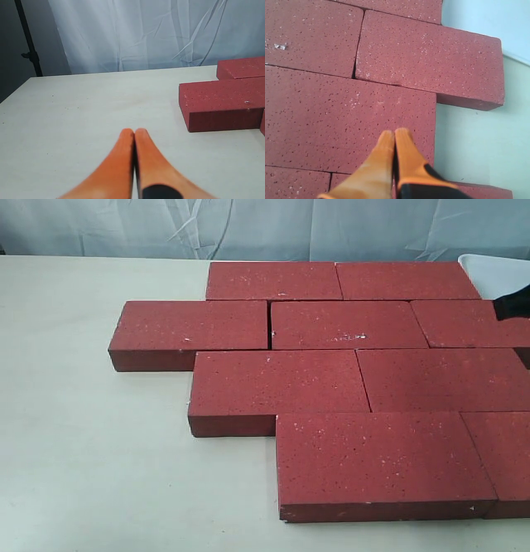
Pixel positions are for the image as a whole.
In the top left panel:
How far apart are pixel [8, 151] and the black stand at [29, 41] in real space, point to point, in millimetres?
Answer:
Roughly 452 mm in a straight line.
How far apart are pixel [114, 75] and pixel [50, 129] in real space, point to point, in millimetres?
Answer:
Roughly 295 mm in a straight line.
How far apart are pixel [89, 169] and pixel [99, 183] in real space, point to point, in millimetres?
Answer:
Roughly 316 mm in a straight line.
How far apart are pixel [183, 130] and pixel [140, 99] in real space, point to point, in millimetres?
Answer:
Roughly 162 mm in a straight line.
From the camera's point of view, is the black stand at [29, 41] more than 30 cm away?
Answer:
yep
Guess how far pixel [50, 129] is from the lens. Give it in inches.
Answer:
Looks like 18 in.
